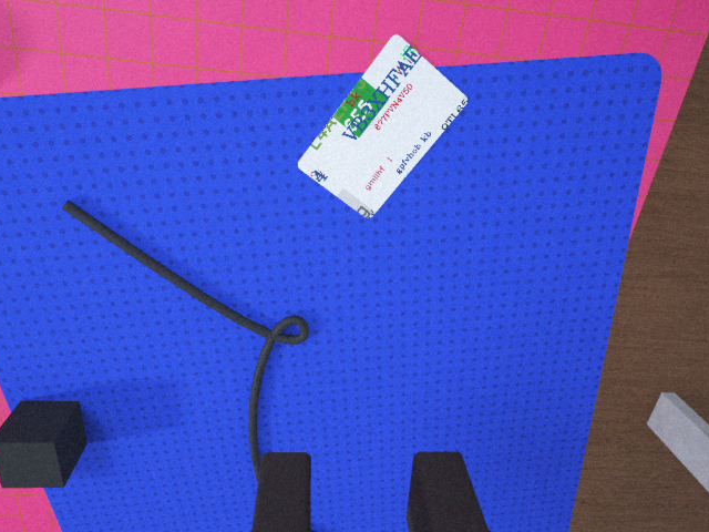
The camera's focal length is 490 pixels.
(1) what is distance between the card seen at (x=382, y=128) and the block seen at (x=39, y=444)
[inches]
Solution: 11.0 inches
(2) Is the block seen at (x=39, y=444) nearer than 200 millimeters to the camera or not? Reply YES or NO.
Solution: NO
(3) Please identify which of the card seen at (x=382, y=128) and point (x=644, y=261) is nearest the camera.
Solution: the card seen at (x=382, y=128)
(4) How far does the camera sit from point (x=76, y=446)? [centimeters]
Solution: 32.4 centimeters
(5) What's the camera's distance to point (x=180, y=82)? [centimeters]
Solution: 25.1 centimeters
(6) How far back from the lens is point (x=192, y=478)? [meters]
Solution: 0.364 meters
